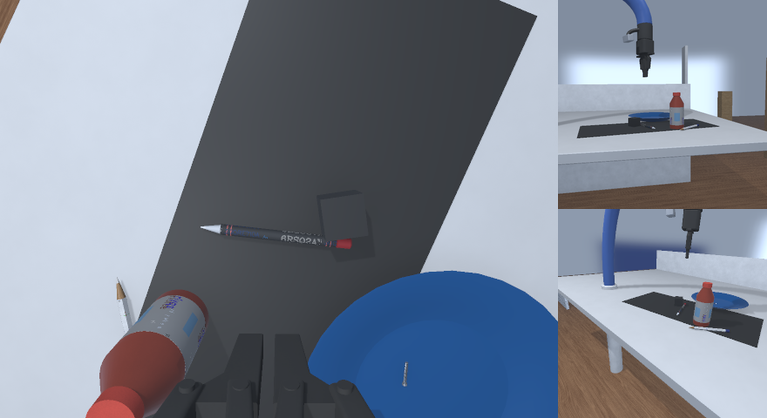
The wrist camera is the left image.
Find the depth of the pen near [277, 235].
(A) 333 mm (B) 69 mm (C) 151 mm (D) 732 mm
A

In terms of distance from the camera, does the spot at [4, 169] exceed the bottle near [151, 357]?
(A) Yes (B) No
A

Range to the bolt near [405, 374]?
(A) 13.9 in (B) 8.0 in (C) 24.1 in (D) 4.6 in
A

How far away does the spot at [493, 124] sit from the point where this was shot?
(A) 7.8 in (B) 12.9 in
B

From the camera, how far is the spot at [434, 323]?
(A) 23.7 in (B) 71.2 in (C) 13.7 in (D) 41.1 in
C

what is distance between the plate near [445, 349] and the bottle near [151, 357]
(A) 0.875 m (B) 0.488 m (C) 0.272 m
C

